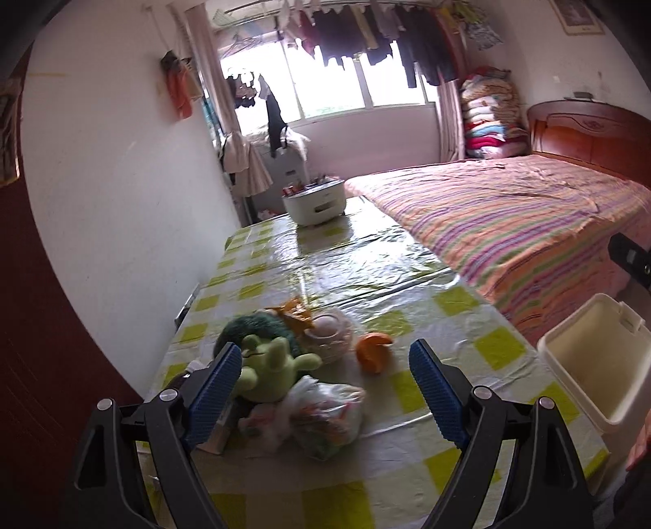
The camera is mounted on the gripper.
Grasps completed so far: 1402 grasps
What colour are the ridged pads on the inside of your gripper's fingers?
The ridged pads are blue.
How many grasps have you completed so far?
1402 grasps
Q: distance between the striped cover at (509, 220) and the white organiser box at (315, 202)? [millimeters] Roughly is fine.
My estimate is 568 millimeters.
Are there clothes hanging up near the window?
Yes, several clothes are hanging near the window.
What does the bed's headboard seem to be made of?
The headboard seems to be made of wood.
